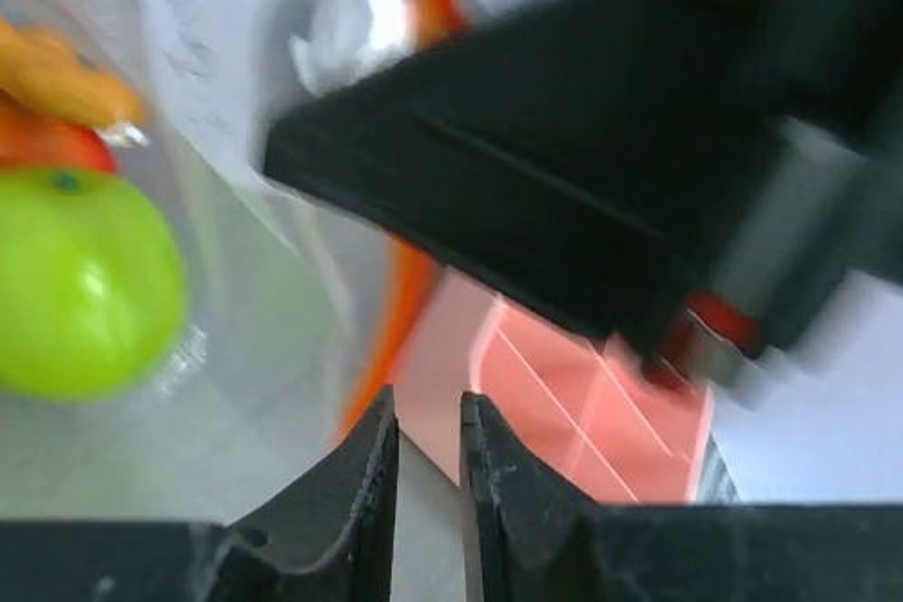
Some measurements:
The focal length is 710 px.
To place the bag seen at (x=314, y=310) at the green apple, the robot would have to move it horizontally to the left in the image.
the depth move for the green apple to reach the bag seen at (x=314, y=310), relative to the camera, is farther
